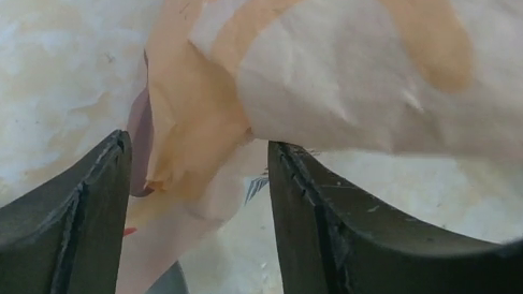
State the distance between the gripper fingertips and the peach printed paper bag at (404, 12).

around 0.072 m

